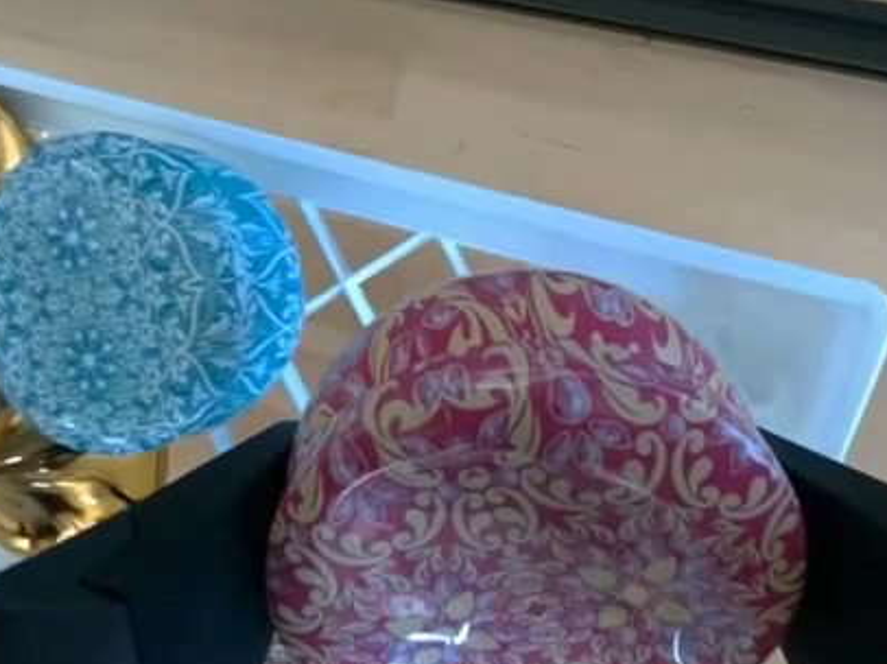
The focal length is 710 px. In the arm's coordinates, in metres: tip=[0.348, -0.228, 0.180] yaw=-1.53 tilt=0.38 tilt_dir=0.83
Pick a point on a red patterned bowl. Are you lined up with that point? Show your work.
Red patterned bowl: at (538, 490)
Going straight down, the gripper lands at: (524, 458)
Offset right in the picture ≈ 0.006 m
Offset up in the picture ≈ 0.004 m
Picture right, in the arm's axes = (cos(yaw), sin(yaw)) = (cos(-1.53), sin(-1.53)) = (0.041, -0.999)
Picture up, in the arm's axes = (-sin(yaw), cos(yaw)) = (0.999, 0.041)
Move = offset right × picture right + offset up × picture up = 0.006 × (0.041, -0.999) + 0.004 × (0.999, 0.041) = (0.004, -0.006) m
Target = tip + move = (0.348, -0.228) + (0.004, -0.006) = (0.352, -0.234) m
Length of the move = √(0.004² + (-0.006)²) = 0.007 m
Lined up (within 0.02 m)? 0.007 < 0.02, so yes
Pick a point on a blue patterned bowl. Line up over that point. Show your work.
Blue patterned bowl: at (136, 293)
Going straight down, the gripper lands at: (524, 458)
Offset right in the picture ≈ -0.072 m
Offset up in the picture ≈ 0.024 m
Picture right, in the arm's axes = (cos(yaw), sin(yaw)) = (cos(-1.53), sin(-1.53)) = (0.041, -0.999)
Picture up, in the arm's axes = (-sin(yaw), cos(yaw)) = (0.999, 0.041)
Move = offset right × picture right + offset up × picture up = -0.072 × (0.041, -0.999) + 0.024 × (0.999, 0.041) = (0.021, 0.073) m
Target = tip + move = (0.348, -0.228) + (0.021, 0.073) = (0.369, -0.155) m
Length of the move = √(0.021² + 0.073²) = 0.076 m
Lined up to begin with (within 0.02 m)? 0.076 ≥ 0.02, so no
